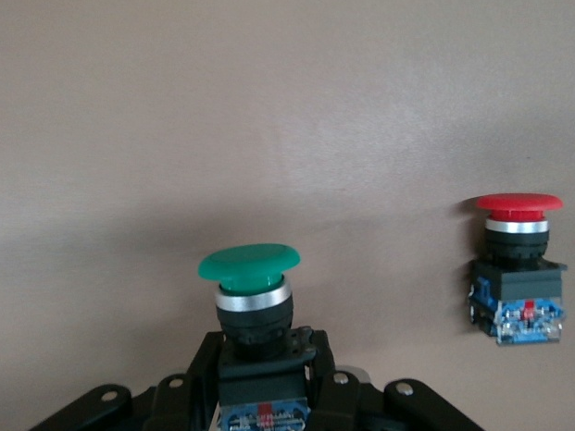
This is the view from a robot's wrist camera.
**How far does the camera sit from the point at (198, 55)?**
Around 8 in.

**What's the distance from my viewpoint to the point at (378, 151)?**
Around 8 in.

**Quick one: depth of the point at (378, 74)?**
Around 8 in.

